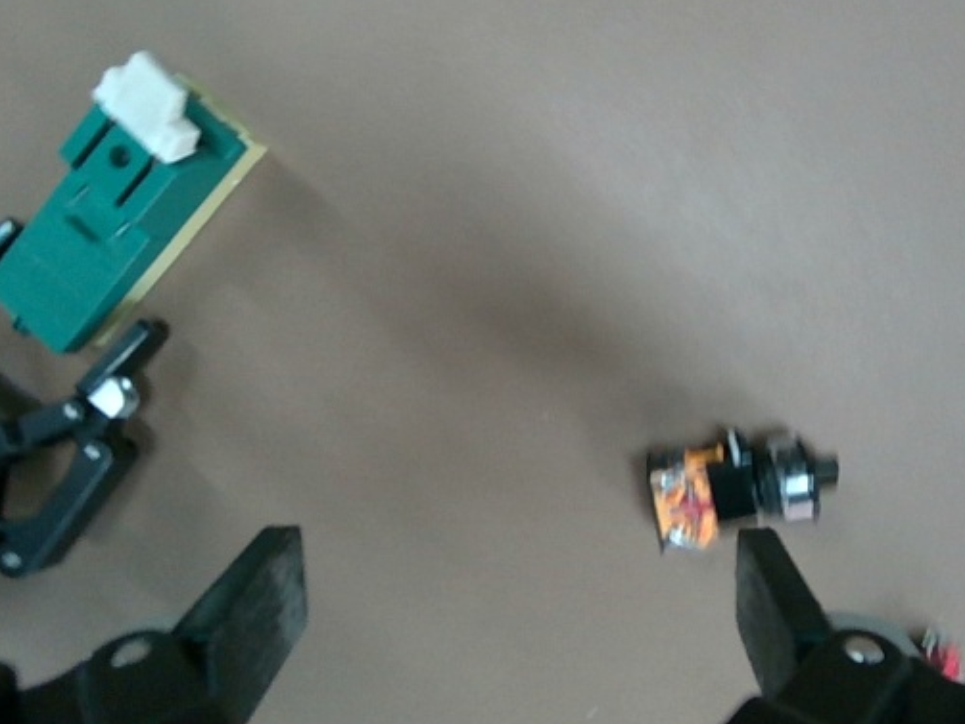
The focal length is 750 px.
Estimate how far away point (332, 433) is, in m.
0.34
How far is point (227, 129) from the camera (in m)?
0.30
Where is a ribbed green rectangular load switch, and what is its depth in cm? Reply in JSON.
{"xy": [154, 158], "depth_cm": 28.0}
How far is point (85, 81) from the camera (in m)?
0.32
